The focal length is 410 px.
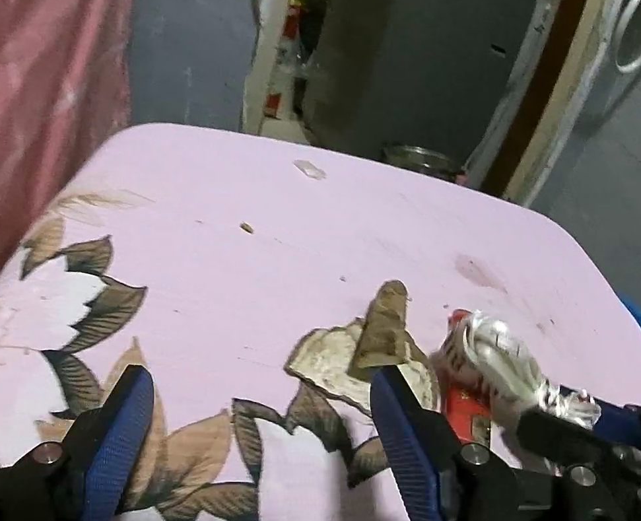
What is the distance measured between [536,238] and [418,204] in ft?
0.42

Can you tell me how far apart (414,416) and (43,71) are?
0.28 m

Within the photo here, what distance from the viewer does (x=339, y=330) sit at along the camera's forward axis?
0.570 ft

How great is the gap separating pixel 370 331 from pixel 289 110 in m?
1.57

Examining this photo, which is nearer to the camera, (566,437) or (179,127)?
(566,437)

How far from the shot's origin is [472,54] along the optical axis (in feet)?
3.47

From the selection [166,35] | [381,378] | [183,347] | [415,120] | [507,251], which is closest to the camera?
[381,378]

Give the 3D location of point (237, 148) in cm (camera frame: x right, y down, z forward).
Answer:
(-5.8, -8.0, 27.9)

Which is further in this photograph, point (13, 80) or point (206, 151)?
point (206, 151)

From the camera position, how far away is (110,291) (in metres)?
0.15

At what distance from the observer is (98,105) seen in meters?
0.36

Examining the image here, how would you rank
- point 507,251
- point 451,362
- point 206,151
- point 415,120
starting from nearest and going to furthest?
point 451,362 < point 206,151 < point 507,251 < point 415,120

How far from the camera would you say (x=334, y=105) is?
50.44 inches

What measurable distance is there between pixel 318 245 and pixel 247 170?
0.262ft

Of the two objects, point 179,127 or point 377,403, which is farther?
point 179,127

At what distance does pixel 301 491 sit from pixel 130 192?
0.18 m

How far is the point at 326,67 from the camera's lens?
132.8 centimetres

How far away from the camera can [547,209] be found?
0.99 metres

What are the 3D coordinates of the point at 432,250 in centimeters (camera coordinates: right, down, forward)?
(7.3, -0.6, 25.6)

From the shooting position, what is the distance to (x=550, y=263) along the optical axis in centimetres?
30.4

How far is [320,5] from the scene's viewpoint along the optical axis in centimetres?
136.8

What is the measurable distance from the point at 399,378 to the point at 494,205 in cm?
29.2

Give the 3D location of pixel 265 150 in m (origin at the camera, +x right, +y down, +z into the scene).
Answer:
(-0.039, -0.081, 0.288)
